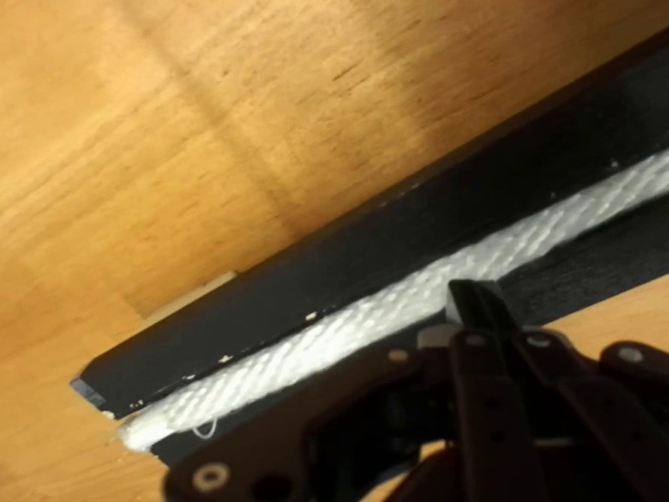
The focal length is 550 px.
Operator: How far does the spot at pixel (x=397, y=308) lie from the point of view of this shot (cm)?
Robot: 19.1 centimetres.
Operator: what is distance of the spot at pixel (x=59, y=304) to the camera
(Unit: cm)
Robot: 30.5 centimetres.
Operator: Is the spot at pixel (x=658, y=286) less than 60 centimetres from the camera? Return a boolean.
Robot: True
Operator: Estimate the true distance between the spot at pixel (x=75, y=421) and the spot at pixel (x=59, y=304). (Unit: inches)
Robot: 3.6 inches.
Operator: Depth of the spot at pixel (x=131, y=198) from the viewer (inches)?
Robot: 10.3 inches.
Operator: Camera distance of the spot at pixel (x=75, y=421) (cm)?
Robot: 35.3 centimetres.
